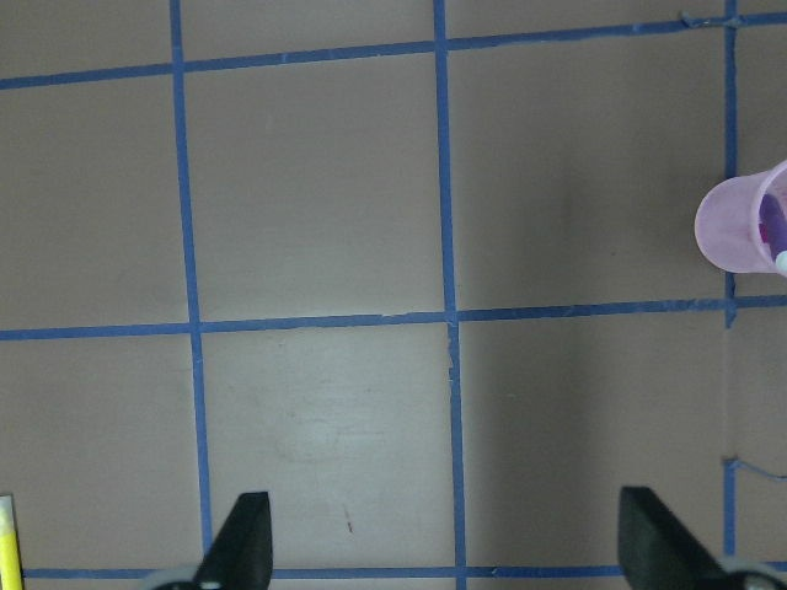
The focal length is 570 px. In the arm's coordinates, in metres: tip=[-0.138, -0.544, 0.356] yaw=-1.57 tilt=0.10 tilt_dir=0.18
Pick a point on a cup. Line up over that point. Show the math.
Cup: at (732, 234)
Where the gripper would land: (421, 355)
Offset right in the image ≈ 0.235 m
Offset up in the image ≈ 0.099 m
Image right, in the arm's axes = (cos(yaw), sin(yaw)) = (cos(-1.57), sin(-1.57)) = (0.001, -1.000)
Image up, in the arm's axes = (-sin(yaw), cos(yaw)) = (1.000, 0.001)
Move = offset right × image right + offset up × image up = 0.235 × (0.001, -1.000) + 0.099 × (1.000, 0.001) = (0.099, -0.235) m
Target = tip + move = (-0.138, -0.544) + (0.099, -0.235) = (-0.039, -0.779) m
Length of the move = √(0.099² + (-0.235)²) = 0.255 m
Lined up to begin with (within 0.02 m)? 0.255 ≥ 0.02, so no
